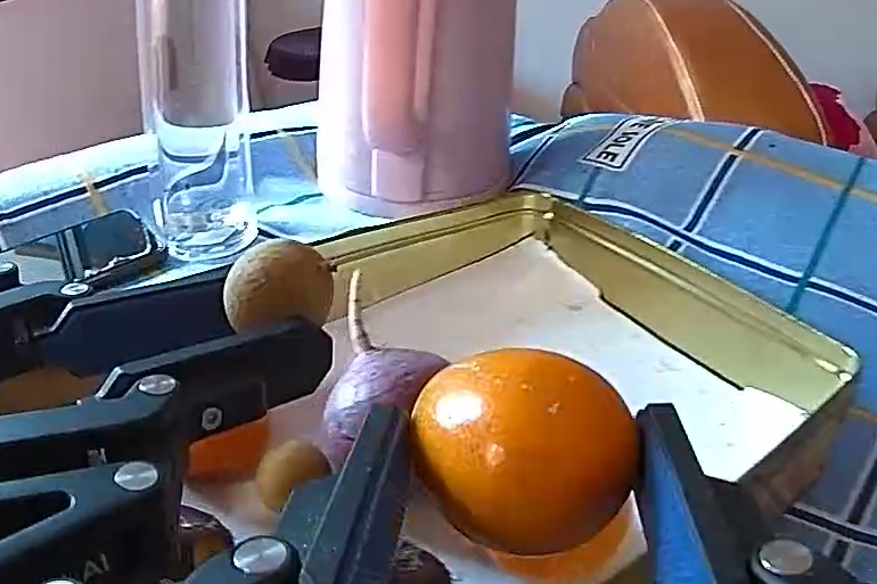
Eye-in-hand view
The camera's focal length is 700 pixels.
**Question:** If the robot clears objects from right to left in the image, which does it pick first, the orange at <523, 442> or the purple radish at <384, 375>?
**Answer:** The orange.

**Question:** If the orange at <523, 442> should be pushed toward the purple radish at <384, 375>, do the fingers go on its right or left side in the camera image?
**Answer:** Right.

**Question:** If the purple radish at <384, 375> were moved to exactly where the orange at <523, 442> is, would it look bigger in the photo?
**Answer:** Yes.

